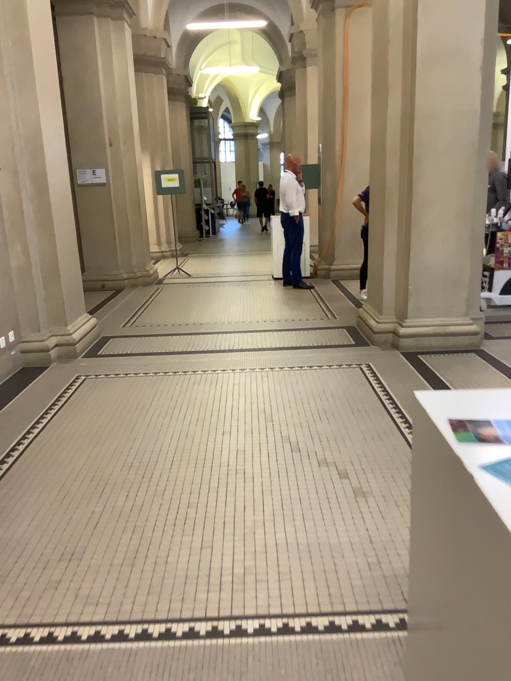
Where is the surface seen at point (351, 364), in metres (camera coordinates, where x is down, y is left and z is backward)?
(0.26, -0.80, -4.66)

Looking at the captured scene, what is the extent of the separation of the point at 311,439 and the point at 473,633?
248cm

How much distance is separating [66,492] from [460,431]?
231cm

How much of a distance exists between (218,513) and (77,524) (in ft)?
2.09

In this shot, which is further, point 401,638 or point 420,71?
point 420,71

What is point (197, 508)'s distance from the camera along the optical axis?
2650 millimetres

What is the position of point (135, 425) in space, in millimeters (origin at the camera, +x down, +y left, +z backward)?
(593, 760, -3625)

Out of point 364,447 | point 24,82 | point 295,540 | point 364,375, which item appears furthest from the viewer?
point 24,82

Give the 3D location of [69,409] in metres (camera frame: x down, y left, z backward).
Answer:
(0.53, 1.28, -3.92)

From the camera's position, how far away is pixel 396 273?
4.96 metres

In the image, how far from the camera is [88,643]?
6.11 feet

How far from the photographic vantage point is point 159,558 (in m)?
2.30

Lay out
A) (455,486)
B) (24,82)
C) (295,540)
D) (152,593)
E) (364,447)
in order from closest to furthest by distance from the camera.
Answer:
(455,486)
(152,593)
(295,540)
(364,447)
(24,82)

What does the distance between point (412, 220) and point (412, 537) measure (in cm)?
395

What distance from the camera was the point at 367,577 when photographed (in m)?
2.15

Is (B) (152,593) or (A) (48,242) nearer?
(B) (152,593)

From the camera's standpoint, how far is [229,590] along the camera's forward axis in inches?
82.6

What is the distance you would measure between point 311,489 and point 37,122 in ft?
12.6

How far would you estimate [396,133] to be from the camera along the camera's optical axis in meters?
4.73

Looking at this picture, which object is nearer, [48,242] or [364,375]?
[364,375]

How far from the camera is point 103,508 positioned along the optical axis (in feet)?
8.79

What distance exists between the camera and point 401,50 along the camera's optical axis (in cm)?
458

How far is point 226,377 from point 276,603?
8.40 ft
